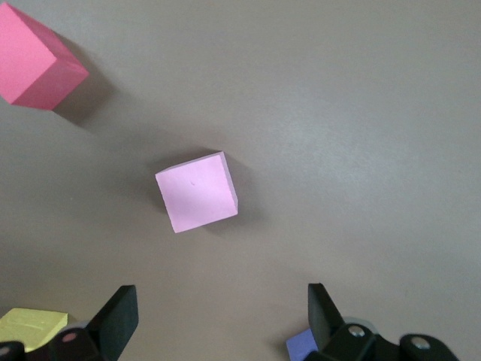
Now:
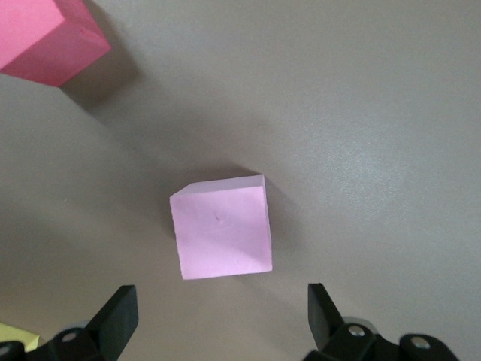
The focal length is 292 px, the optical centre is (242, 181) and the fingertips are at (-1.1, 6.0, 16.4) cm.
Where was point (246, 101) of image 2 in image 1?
[200, 98]
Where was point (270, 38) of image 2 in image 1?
[209, 48]
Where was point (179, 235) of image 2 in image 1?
[167, 200]
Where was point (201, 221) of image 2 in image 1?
[181, 188]
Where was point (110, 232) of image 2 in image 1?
[111, 217]
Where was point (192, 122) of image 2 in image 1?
[162, 120]
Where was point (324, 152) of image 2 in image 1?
[264, 126]
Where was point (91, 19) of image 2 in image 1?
[70, 53]
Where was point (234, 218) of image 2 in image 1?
[204, 181]
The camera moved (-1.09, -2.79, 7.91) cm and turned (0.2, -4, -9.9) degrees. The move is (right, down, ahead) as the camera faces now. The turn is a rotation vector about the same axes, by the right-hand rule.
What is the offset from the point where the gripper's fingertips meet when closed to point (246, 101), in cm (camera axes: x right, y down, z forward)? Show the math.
Match in image 1: (200, 98)
Lens distortion: small
With the camera's turn undone = (200, 98) rotated by (-0.2, 4, 9.9) degrees = (235, 95)
Shift in x = 235 - 246 = -11 px
Pixels from centre = 235 - 242 = -7 px
Depth = (focal length * move right - pixels from centre * move ahead) / shift = (292 * (-1.09) - (-7) * 7.91) / (-11) = (-318.28 - (-55.37)) / (-11) = -262.91 / (-11) = 23.9 cm
Right of the camera = (x - centre x) * depth / focal length = (246 - 242) * 23.9 / 292 = 0.3 cm
Down from the camera = (y - centre y) * depth / focal length = (101 - 181) * 23.9 / 292 = -6.5 cm
Offset = (right, down, depth) - fingertips = (0.3, -6.5, 23.9) - (-1.1, 6.0, 16.4) = (1.4, -12.5, 7.5) cm
Between the fingers? no
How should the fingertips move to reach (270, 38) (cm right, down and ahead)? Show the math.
Match in image 1: (209, 48)
Lens distortion: small
With the camera's turn undone = (209, 48) rotated by (-0.2, 4, 9.9) degrees = (253, 48)
Shift in x = 253 - 270 = -17 px
Pixels from centre = 253 - 242 = 11 px
Depth = (focal length * move right - pixels from centre * move ahead) / shift = (292 * (-1.09) - 11 * 7.91) / (-17) = (-318.28 - 87.01) / (-17) = -405.29 / (-17) = 23.8 cm
Right of the camera = (x - centre x) * depth / focal length = (270 - 242) * 23.8 / 292 = 2.3 cm
Down from the camera = (y - centre y) * depth / focal length = (38 - 181) * 23.8 / 292 = -11.7 cm
Offset = (right, down, depth) - fingertips = (2.3, -11.7, 23.8) - (-1.1, 6.0, 16.4) = (3.4, -17.7, 7.4) cm
Between the fingers? no
